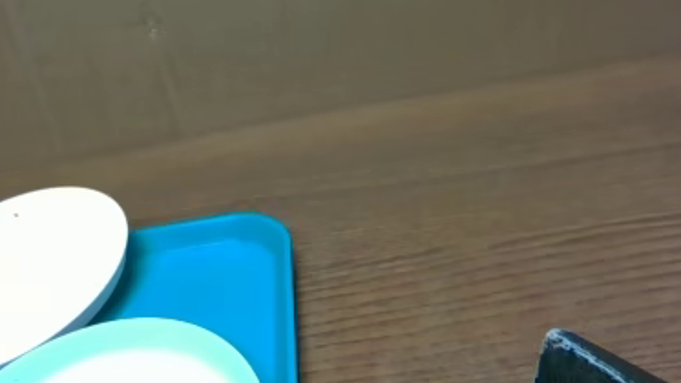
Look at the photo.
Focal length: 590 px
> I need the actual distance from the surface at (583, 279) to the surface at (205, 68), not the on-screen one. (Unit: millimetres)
394
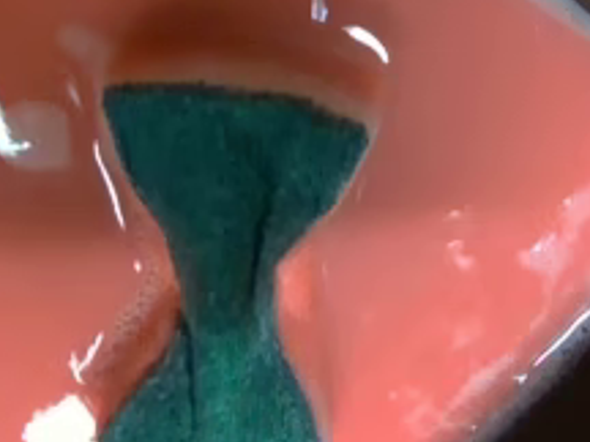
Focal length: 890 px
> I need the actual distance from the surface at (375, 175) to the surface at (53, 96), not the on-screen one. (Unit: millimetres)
69
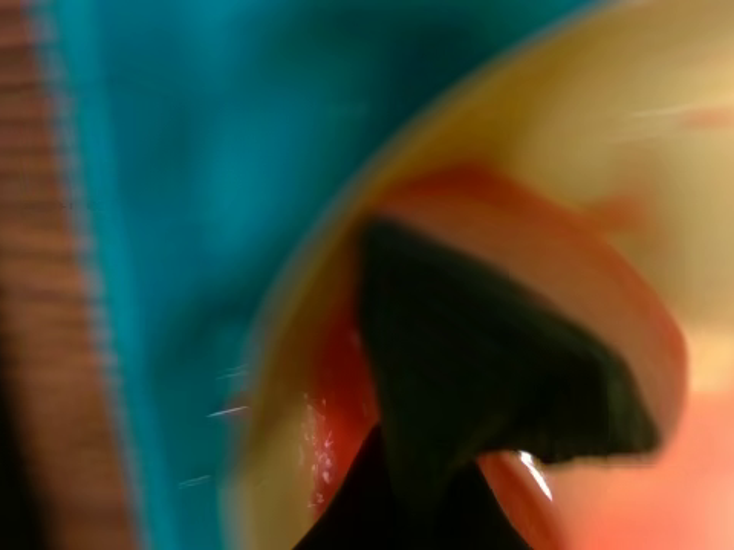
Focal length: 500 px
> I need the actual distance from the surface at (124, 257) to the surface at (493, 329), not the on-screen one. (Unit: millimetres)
73
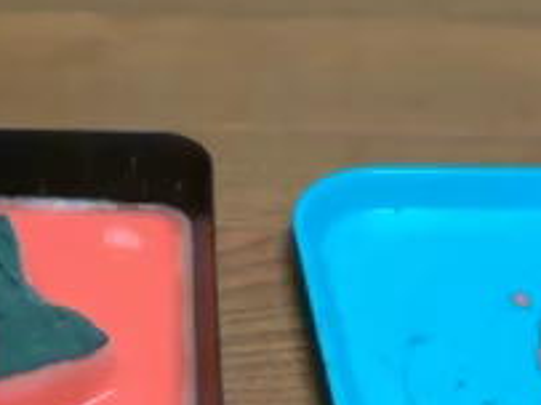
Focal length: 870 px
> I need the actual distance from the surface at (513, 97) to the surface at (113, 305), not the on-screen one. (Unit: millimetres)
288
